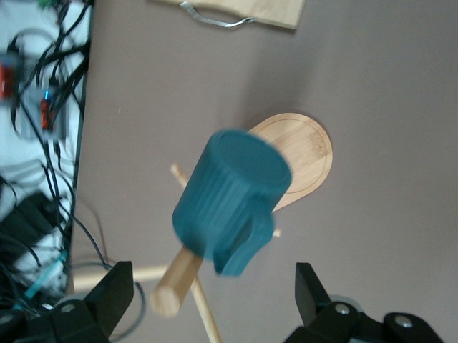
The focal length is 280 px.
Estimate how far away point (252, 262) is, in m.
0.506
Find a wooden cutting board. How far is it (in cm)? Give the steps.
Position in the image: (299, 138)
Opposite edges: (283, 113), (307, 193)
Span in the image = sqrt((307 - 283)^2 + (193 - 113)^2) = 84 px
Real span: about 13.3 cm
Depth = focal length * real span / span in the image = 280 * 13.3 / 84 = 44.3 cm
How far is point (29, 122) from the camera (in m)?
0.462
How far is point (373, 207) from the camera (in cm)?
45.0
